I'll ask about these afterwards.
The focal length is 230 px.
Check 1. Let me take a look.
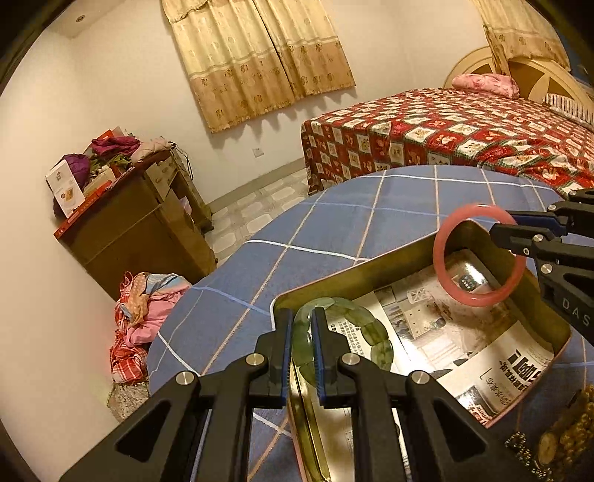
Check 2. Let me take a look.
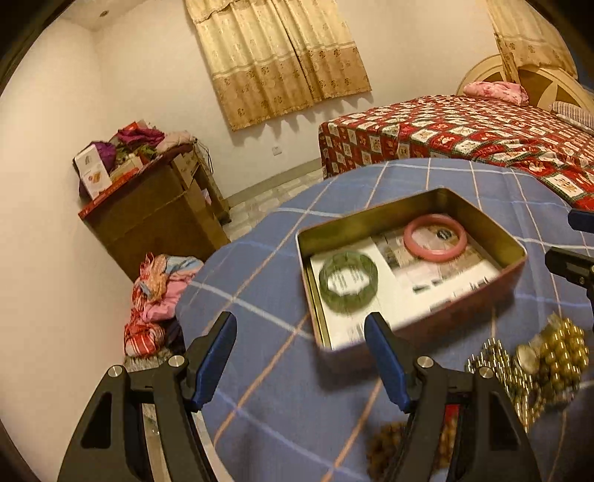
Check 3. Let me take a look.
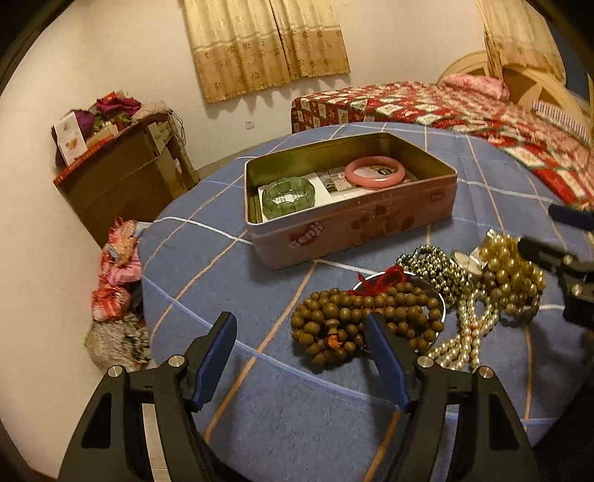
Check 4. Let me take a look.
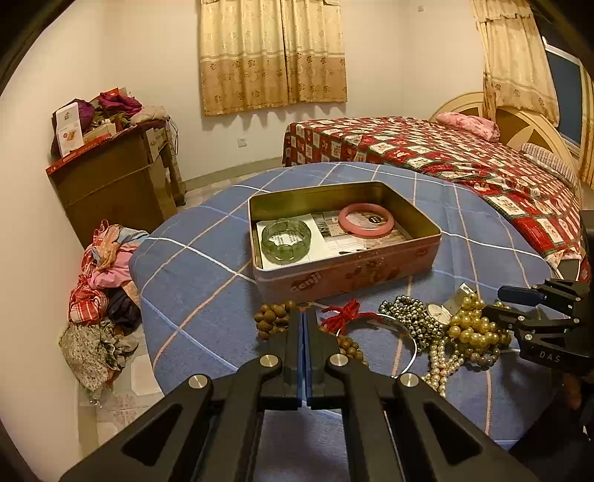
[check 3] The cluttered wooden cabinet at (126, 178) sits 0.840 metres from the camera.
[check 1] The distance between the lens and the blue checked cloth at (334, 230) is 0.287 metres.
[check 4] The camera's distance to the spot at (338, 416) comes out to 0.124 metres.
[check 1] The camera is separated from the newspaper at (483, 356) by 0.120 metres.
